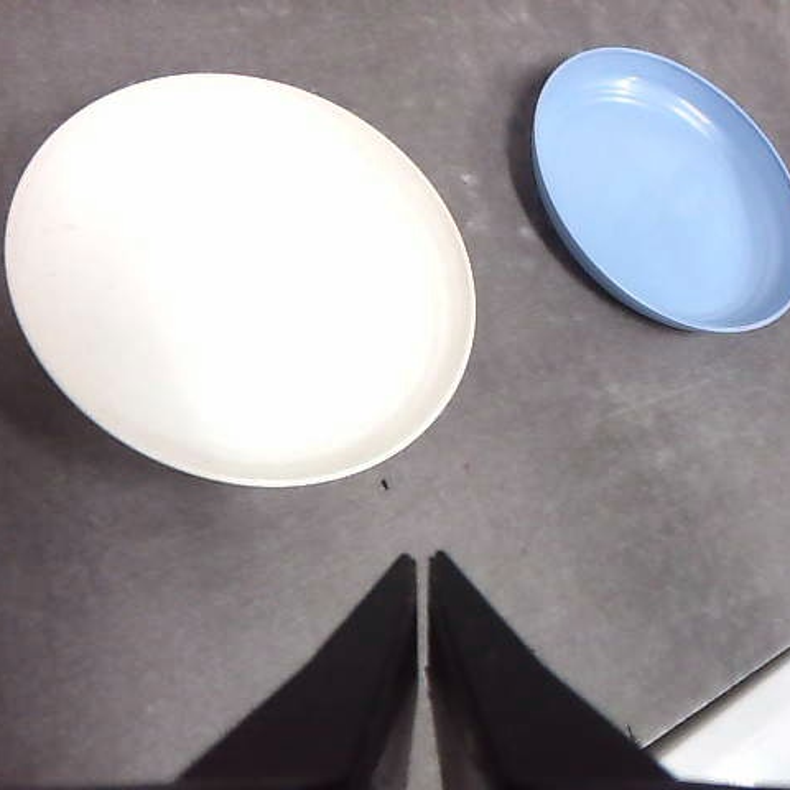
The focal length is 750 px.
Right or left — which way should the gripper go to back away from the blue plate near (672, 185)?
left
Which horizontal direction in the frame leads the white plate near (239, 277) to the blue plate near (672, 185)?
right
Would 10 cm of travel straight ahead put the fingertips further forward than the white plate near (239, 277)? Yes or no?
no
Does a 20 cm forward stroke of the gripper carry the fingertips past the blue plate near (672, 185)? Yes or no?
no
